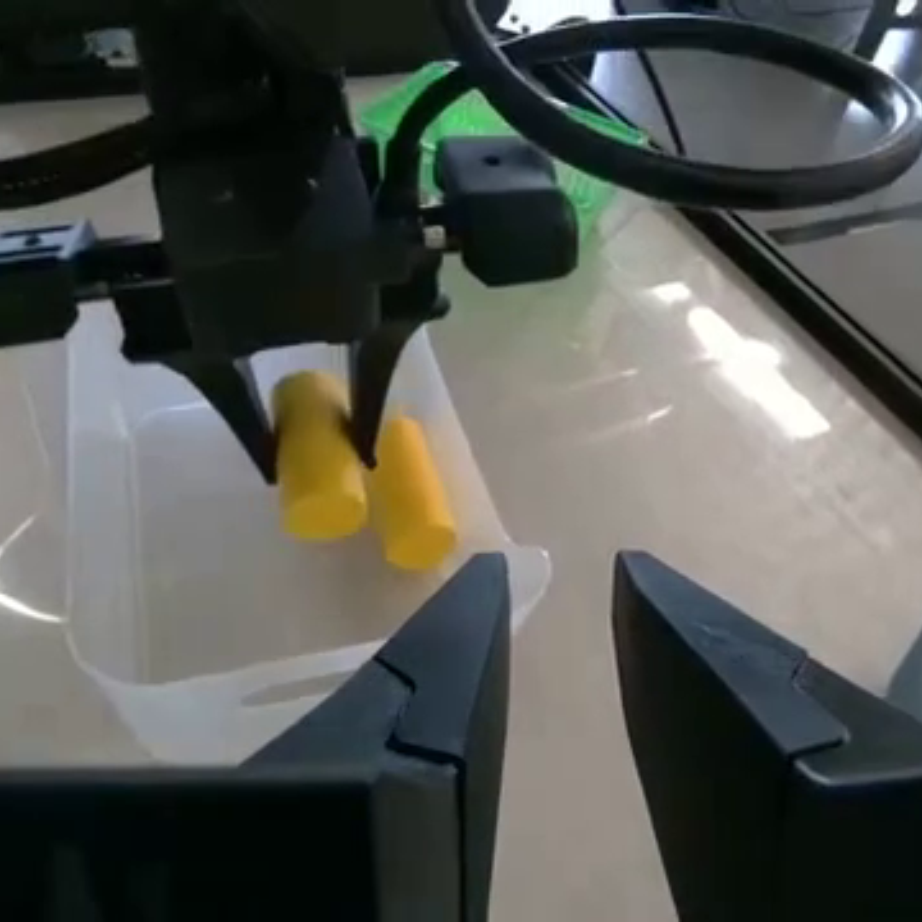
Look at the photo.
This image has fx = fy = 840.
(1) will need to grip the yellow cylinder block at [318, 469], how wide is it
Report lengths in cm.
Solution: 2.7 cm
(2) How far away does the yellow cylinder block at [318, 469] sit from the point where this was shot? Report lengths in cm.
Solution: 29.7 cm
